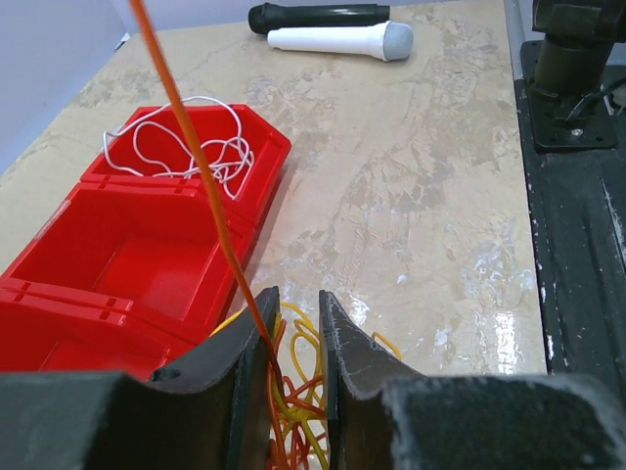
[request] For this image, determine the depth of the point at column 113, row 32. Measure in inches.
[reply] 30.7 inches.
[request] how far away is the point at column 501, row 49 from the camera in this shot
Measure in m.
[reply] 0.507 meters.
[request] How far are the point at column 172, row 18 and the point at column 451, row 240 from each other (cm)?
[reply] 73.8 centimeters.
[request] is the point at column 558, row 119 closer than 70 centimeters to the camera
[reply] Yep.
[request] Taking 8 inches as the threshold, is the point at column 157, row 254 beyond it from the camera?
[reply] Yep.
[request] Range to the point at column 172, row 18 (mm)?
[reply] 762 millimeters.
